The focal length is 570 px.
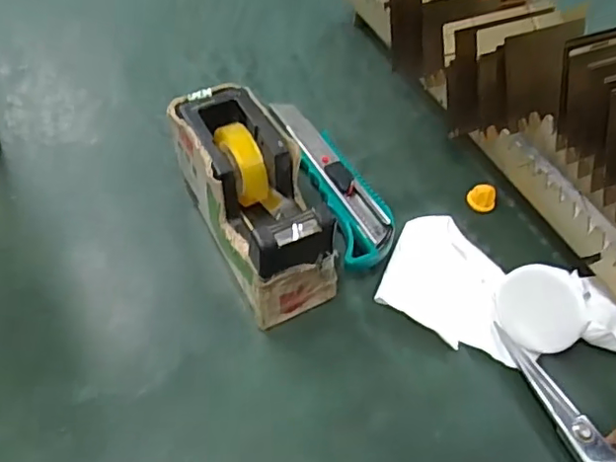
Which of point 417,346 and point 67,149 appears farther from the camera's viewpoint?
point 67,149

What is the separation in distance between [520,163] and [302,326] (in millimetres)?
195

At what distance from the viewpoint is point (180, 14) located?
0.534 m

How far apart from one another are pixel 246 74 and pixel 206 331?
250 millimetres

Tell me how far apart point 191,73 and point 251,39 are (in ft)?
0.234

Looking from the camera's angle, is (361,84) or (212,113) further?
(361,84)

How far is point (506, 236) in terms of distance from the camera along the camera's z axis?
0.416 metres

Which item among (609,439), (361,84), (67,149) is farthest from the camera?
(361,84)

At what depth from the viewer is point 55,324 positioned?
0.332 m

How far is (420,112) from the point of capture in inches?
19.33

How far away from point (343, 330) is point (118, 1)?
1.293ft

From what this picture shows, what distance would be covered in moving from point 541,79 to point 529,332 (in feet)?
0.679

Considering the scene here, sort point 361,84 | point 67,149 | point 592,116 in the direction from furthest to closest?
point 361,84, point 67,149, point 592,116

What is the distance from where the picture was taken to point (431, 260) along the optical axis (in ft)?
1.255

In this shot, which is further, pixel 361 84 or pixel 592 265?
pixel 361 84

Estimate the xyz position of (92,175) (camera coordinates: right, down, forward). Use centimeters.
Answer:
(-15.7, -4.1, 41.5)

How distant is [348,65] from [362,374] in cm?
29.8

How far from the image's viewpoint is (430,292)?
1.215 feet

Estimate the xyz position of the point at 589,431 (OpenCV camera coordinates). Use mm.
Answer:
(157, 112, 319)

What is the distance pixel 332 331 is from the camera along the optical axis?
0.355 m

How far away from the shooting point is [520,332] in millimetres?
355

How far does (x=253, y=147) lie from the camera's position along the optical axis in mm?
335

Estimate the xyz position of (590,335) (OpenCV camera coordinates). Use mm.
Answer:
(177, 65, 357)
